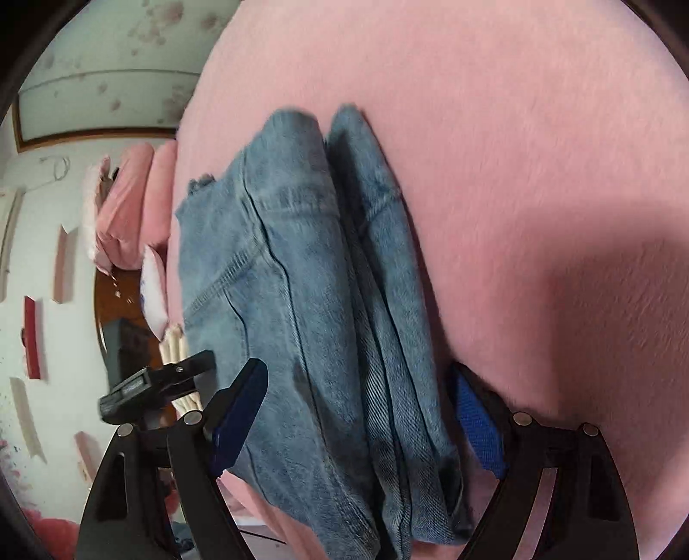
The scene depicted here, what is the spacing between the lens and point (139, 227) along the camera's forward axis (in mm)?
1090

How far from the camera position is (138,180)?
1.036m

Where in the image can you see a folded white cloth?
[177, 345]

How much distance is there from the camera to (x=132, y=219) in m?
1.045

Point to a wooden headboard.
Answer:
(125,297)

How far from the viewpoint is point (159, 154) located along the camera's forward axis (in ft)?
3.501

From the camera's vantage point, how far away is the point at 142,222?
1.085m

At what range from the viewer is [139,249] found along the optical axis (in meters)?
1.152

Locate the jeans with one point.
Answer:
(302, 302)
